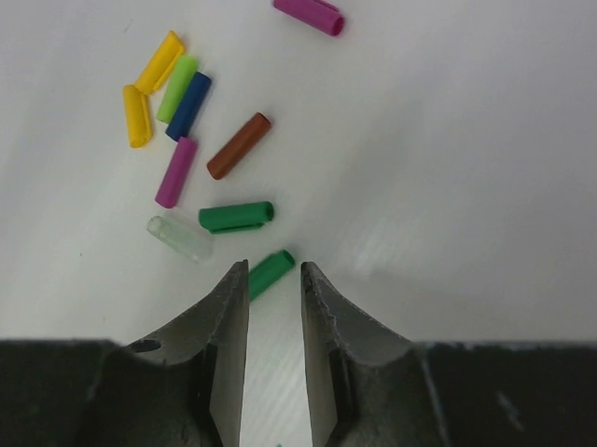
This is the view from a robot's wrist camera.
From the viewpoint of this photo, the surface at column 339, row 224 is 19 cm away.
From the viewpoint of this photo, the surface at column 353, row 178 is 19 cm away.
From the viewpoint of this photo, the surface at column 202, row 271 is 22 cm away.
